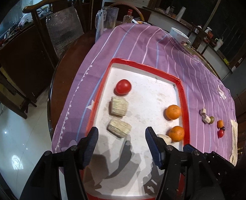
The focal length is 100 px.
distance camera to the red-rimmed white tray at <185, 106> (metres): 0.207
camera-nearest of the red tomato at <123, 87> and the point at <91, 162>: point at <91, 162>
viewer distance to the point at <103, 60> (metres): 0.237
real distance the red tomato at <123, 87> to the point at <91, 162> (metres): 0.154
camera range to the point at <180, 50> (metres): 0.389
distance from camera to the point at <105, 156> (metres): 0.147
